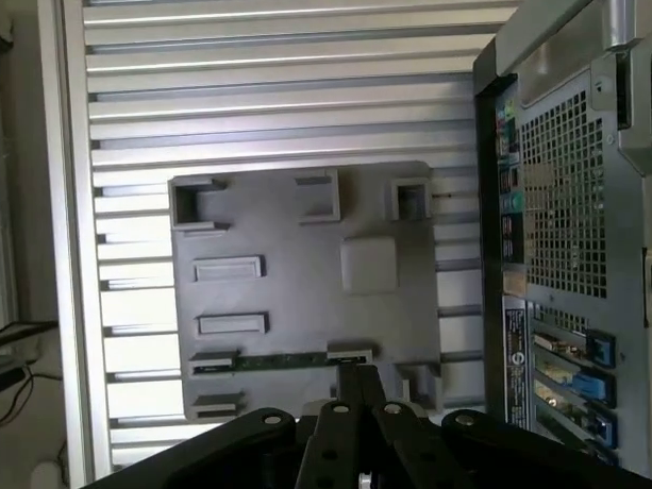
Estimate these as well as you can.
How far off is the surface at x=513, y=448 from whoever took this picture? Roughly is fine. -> 4 inches
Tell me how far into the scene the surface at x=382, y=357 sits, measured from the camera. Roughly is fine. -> 14 inches
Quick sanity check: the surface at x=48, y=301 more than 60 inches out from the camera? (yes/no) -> no
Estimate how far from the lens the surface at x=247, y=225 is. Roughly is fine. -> 14 inches
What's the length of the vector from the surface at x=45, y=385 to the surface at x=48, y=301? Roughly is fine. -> 10 inches
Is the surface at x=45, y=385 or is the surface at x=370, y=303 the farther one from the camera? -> the surface at x=45, y=385
